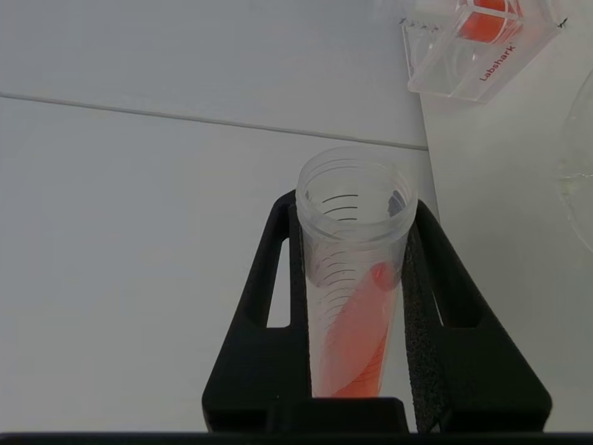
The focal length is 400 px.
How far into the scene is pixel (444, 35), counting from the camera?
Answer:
10.7 in.
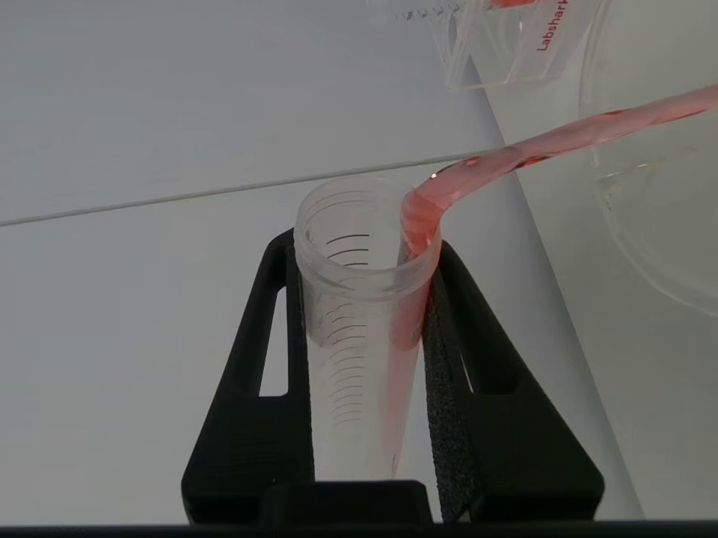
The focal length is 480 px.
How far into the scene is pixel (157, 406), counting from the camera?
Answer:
13.2 in.
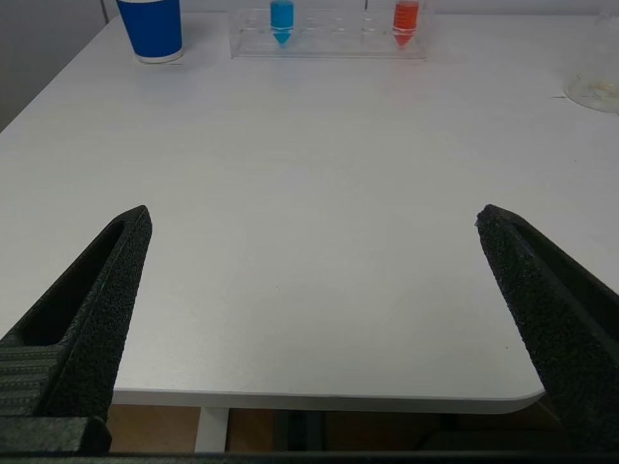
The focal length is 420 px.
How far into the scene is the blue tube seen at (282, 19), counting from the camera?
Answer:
19.7 in.
